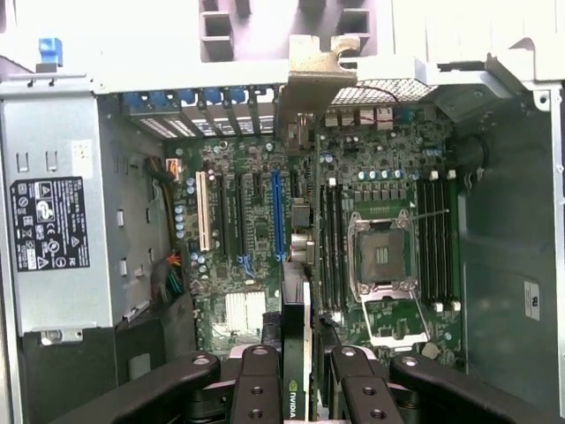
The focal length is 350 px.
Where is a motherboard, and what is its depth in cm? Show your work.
Position in the image: (373, 183)
Edges: (178, 251), (456, 234)
Size in the image = √((456 − 178)² + (251 − 234)²) = 279 px
Physical size ≈ 31.6 cm
Depth = focal length × physical size / size in the image = 350 × 31.6 / 279 = 39.6 cm
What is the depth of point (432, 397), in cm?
9.4
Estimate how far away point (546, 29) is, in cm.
41.9
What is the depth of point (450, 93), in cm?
30.9
